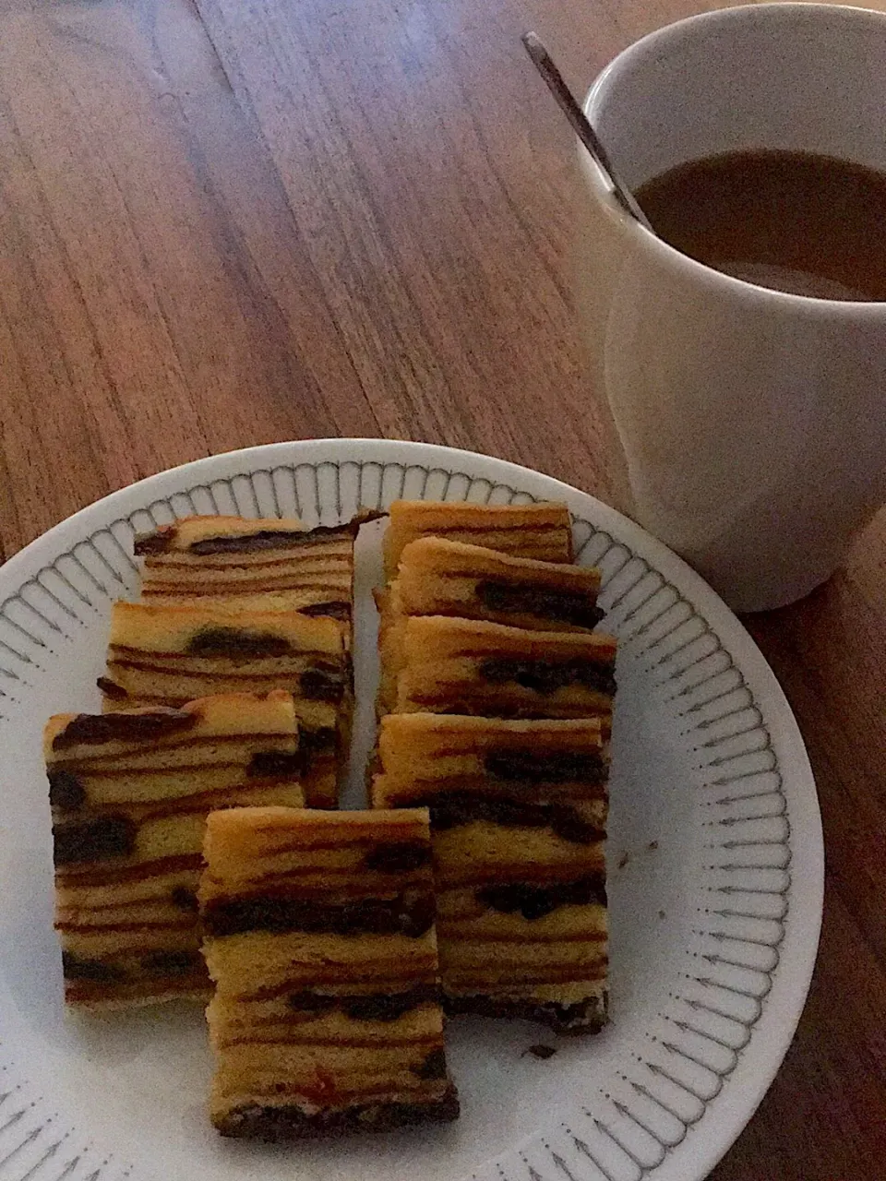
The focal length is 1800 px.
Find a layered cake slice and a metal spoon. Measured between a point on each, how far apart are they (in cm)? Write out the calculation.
Layered cake slice: at (323, 973), depth: about 40.6 cm
Metal spoon: at (581, 125), depth: about 41.8 cm
Difference across the image: about 20.4 cm
Depth difference = 41.8 - 40.6 = 1.2 cm
Total distance = sqrt(difference across the image^2 + depth difference^2) = sqrt(20.4^2 + 1.2^2) = 20.4 cm
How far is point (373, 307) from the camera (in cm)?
56.3
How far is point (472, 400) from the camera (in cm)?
54.0
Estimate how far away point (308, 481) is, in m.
0.496
